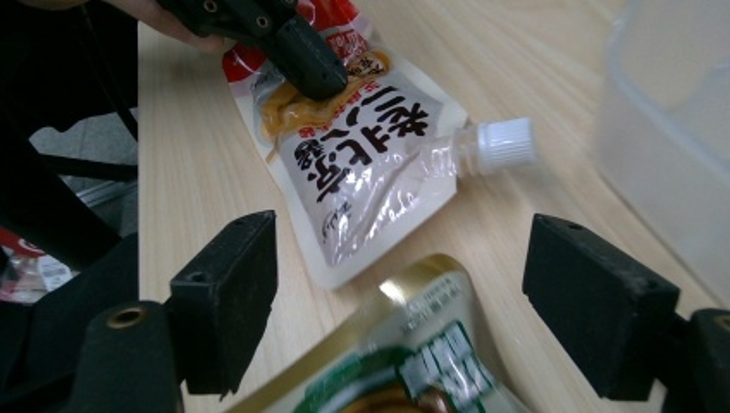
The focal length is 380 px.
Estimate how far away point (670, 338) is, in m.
0.062
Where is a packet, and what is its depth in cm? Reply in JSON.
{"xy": [345, 148], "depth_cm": 15.8}
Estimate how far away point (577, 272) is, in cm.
7.6
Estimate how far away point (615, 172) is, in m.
0.135
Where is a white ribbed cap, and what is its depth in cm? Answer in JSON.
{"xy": [505, 136], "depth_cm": 13.5}
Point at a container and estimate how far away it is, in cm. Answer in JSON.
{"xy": [661, 138], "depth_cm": 10.6}
